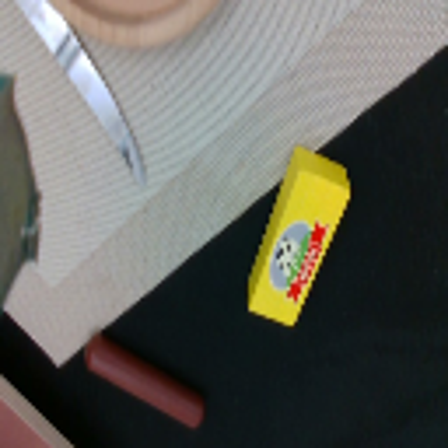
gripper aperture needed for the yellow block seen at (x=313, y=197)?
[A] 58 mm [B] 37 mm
B
